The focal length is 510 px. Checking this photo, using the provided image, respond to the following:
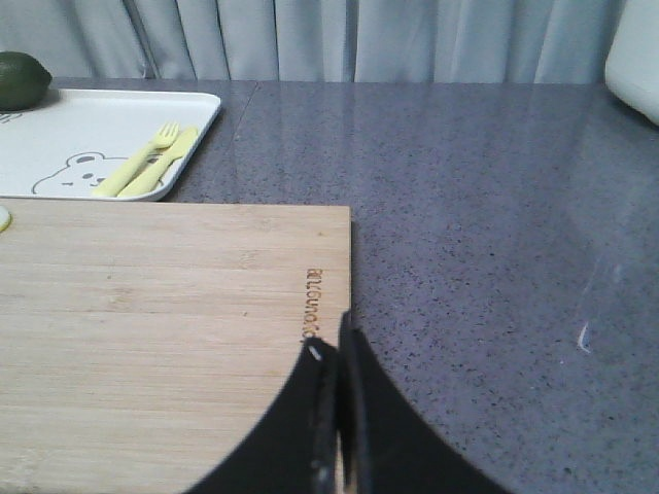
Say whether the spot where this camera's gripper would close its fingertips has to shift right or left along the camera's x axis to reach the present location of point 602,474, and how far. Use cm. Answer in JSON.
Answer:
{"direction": "right", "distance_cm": 12.8}

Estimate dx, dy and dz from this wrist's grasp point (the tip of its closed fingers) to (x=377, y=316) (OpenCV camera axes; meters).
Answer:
(0.030, 0.021, 0.213)

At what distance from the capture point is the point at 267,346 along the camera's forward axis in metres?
0.29

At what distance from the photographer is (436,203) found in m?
0.45

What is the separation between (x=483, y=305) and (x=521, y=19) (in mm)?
492

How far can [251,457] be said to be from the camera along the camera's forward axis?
7.0cm

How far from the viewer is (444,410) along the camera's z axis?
27.1 centimetres

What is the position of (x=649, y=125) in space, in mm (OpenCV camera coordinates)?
(377, -128, 597)

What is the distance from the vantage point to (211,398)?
0.26 meters

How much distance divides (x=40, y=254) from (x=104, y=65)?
475mm

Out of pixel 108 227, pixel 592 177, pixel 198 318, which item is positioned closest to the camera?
pixel 198 318

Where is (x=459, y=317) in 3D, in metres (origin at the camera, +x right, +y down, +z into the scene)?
(0.087, 0.054, 0.330)

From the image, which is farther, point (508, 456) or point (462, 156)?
point (462, 156)

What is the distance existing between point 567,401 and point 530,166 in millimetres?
293

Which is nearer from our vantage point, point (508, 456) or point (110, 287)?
point (508, 456)

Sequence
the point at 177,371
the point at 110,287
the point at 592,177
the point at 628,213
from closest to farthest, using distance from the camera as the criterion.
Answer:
1. the point at 177,371
2. the point at 110,287
3. the point at 628,213
4. the point at 592,177

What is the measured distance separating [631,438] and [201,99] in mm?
559

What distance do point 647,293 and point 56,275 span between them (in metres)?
0.40

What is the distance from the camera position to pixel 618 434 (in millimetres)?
259

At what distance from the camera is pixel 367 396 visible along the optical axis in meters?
0.09

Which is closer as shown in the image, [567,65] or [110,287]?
[110,287]

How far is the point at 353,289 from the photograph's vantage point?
35.2 cm

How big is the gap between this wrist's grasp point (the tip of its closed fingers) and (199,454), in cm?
14.8

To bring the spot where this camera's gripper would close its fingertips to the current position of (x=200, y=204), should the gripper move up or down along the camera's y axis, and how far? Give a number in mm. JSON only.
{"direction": "up", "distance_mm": 57}

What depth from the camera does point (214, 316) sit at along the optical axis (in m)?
0.31

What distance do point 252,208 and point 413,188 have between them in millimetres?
156

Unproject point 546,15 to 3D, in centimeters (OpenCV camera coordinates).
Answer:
(28.7, -28.6, 66.8)
